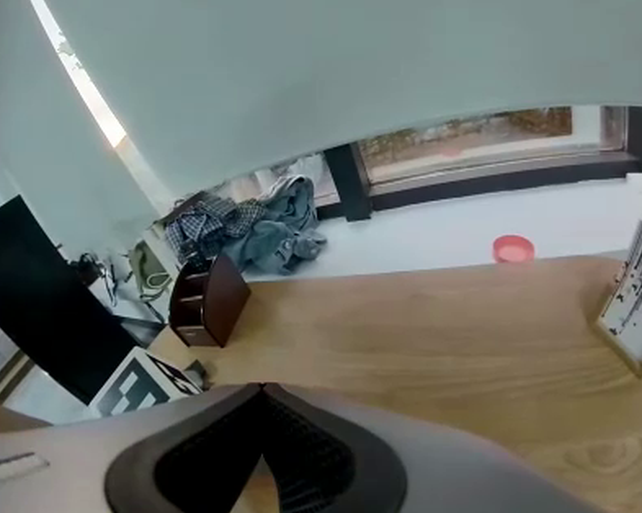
Are the camera and the point at (x=262, y=213) separated by more than 39 in? Return a boolean. -> false
Give an estimate of the distance between the point at (x=391, y=95) and the point at (x=157, y=311). Use a full sentence. -> Going straight from the point at (x=391, y=95) to the point at (x=157, y=311) covers 43.3 in.
Camera-wise, the point at (x=347, y=128) or the point at (x=391, y=95), which is closer? Use a full sentence. -> Of the point at (x=347, y=128) and the point at (x=391, y=95), the camera is closer to the point at (x=391, y=95).
Which one is closer up, the point at (x=285, y=293) or the point at (x=157, y=311)? Use a full sentence. -> Of the point at (x=285, y=293) and the point at (x=157, y=311), the camera is closer to the point at (x=285, y=293).
The point at (x=173, y=71) is how far from the camera? Use a full sentence. -> The camera is separated from the point at (x=173, y=71) by 21.9 in.
